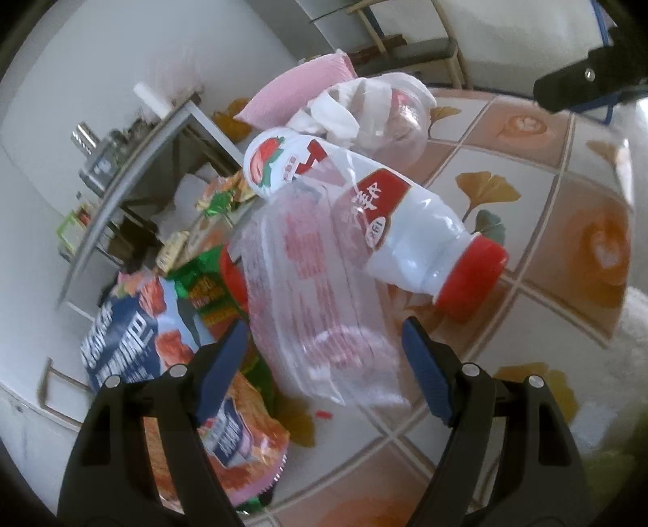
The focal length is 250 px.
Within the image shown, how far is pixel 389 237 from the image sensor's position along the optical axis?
10.5cm

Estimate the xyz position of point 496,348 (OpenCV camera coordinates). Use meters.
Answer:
(0.083, 0.044, 0.095)

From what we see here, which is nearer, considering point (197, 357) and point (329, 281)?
point (197, 357)

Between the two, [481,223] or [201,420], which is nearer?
[201,420]

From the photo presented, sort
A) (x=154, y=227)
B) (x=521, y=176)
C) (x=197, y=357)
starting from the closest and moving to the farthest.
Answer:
(x=197, y=357), (x=521, y=176), (x=154, y=227)

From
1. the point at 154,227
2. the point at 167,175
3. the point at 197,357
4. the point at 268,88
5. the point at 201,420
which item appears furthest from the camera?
the point at 167,175

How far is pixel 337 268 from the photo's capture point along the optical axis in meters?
0.116

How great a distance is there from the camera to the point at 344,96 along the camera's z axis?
0.530 feet

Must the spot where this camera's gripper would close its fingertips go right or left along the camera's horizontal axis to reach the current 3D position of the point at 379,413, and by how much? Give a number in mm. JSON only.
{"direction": "right", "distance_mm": 28}

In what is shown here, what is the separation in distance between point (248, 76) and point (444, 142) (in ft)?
6.959

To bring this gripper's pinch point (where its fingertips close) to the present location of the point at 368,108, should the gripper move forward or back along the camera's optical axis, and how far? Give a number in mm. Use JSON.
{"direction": "forward", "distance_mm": 40}

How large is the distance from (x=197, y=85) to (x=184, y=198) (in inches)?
28.90

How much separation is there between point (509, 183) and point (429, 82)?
1694 mm

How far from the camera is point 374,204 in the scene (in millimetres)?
110

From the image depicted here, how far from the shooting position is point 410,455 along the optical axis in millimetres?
87

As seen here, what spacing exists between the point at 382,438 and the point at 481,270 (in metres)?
0.094

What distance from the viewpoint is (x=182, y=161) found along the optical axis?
1484 millimetres

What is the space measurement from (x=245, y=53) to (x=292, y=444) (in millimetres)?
2349

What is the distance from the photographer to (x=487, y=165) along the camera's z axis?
0.157 metres

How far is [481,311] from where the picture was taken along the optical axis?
0.361ft

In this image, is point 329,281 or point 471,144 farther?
point 471,144

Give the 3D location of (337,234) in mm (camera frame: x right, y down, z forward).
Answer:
(5, -11, 117)

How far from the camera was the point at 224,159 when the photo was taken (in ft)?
4.695

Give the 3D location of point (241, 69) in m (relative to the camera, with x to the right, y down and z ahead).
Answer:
(-0.702, -1.556, 1.539)

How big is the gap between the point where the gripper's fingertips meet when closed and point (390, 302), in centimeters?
4.2

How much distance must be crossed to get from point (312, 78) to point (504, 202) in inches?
6.80

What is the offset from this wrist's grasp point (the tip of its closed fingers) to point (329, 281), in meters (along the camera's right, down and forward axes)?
(0.002, -0.024, -0.014)
